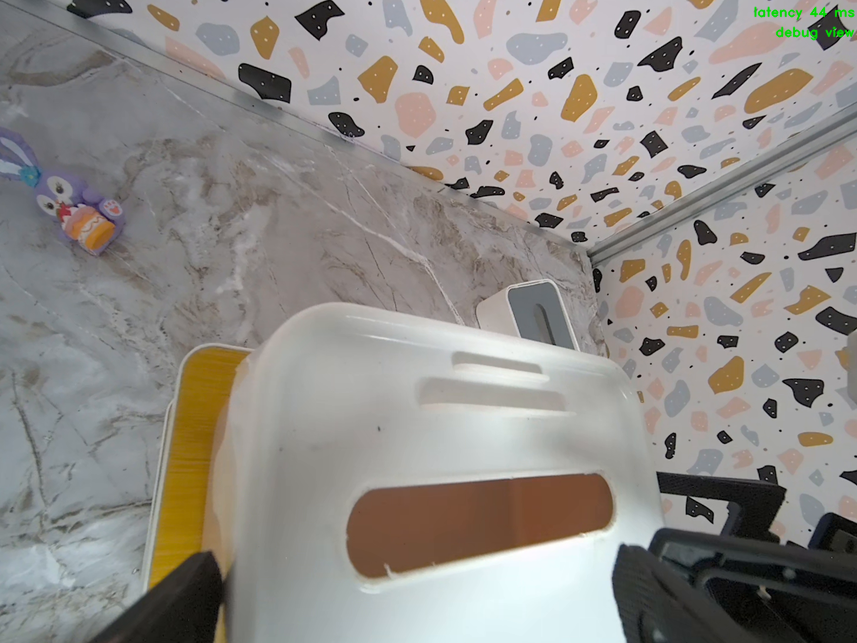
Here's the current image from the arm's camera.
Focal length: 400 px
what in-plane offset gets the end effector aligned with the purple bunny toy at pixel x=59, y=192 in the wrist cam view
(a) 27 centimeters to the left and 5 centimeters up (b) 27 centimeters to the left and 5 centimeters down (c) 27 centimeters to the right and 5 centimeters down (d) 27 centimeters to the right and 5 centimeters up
(a) 27 centimeters to the left and 5 centimeters up
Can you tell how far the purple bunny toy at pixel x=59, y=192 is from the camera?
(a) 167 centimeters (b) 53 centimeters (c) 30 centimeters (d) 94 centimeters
(c) 30 centimeters
